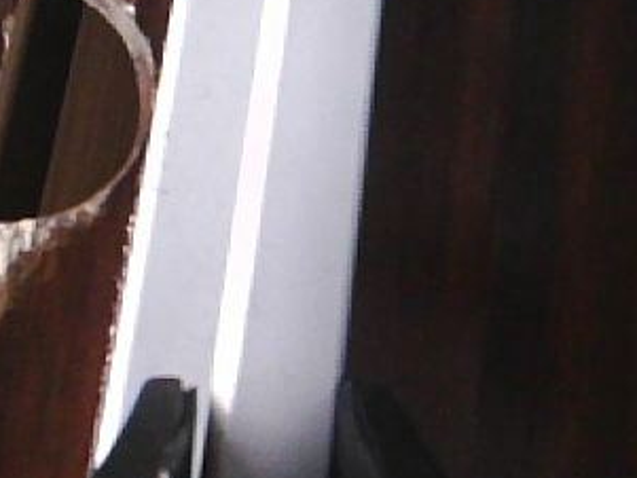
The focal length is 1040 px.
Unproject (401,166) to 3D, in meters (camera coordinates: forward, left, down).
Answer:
(0.220, -0.017, -0.015)

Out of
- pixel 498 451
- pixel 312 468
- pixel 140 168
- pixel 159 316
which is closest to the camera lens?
pixel 312 468

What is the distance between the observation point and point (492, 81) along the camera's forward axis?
0.229 meters

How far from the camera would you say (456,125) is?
22.5 cm

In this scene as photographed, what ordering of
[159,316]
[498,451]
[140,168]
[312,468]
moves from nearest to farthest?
[312,468] → [159,316] → [140,168] → [498,451]

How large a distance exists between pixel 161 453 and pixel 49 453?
0.084m

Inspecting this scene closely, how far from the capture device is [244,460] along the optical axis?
3.93 inches

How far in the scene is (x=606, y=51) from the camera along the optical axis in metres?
0.240

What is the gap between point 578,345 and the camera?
0.750 feet

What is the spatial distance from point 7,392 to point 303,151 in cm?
9.5

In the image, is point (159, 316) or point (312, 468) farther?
point (159, 316)

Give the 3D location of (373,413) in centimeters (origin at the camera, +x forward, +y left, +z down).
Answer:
(10.6, -0.5, 1.7)

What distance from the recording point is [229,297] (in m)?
0.105

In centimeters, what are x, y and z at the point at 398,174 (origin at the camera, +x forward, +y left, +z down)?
(21.9, -1.7, -1.4)

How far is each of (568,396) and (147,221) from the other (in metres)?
0.120

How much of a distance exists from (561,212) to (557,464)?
0.053 meters

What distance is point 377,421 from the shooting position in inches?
4.07

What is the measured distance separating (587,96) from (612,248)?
1.35 inches

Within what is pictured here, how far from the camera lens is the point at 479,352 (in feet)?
0.726

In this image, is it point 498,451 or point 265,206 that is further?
point 498,451

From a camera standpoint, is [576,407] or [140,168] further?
[576,407]

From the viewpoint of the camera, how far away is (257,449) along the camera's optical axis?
0.100 metres
